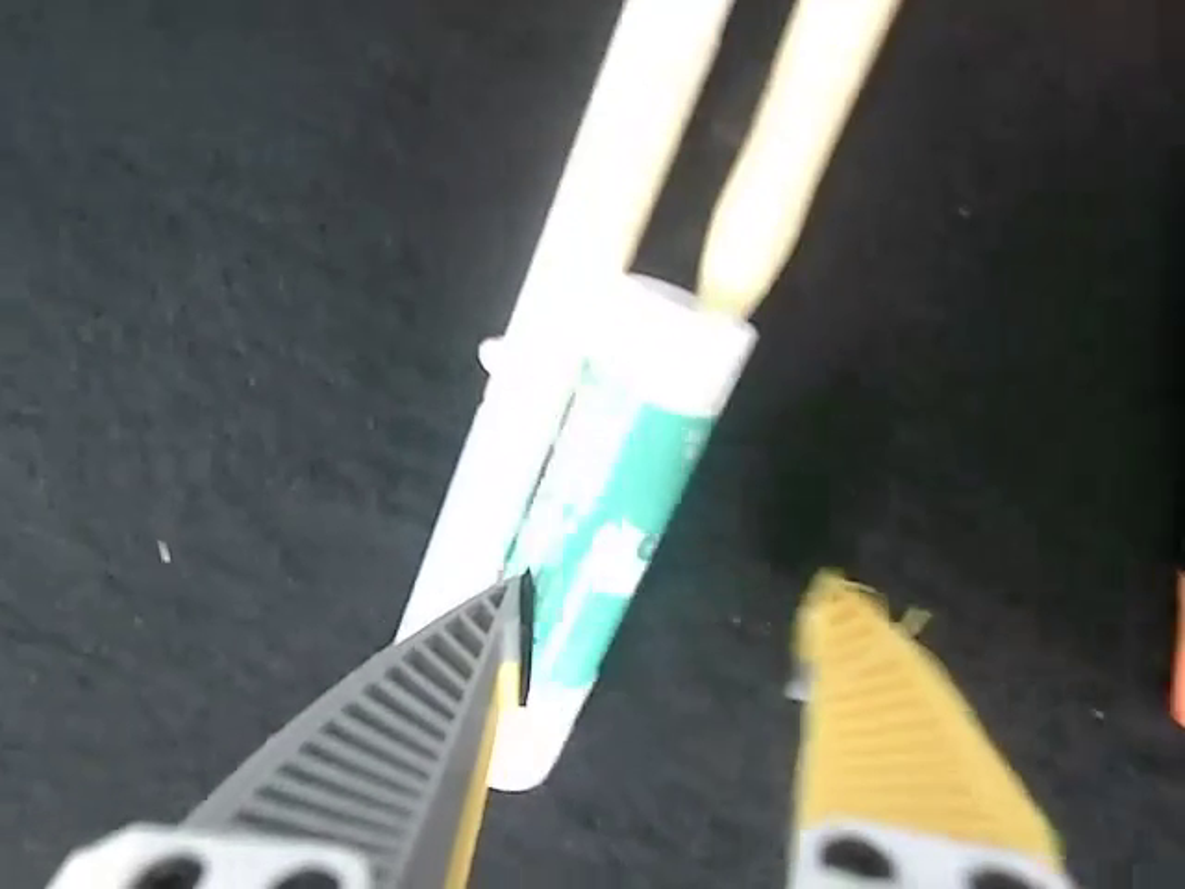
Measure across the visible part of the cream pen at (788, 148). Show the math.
True span ~ 1.1 cm
Edge pixels: (750, 131), (827, 165)
Apparent span = sqrt((827 - 750)**2 + (165 - 131)**2) = 84 px
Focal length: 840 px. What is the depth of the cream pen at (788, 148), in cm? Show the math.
Depth = focal length * true span / apparent span = 840 * 1.1 / 84 = 11.0 cm
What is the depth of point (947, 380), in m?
0.121
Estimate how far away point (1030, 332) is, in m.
0.118
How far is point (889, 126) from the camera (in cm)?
11.1
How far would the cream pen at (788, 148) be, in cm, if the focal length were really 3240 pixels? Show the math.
Depth = focal length * true span / apparent span = 3240 * 1.1 / 84 = 42.4 cm
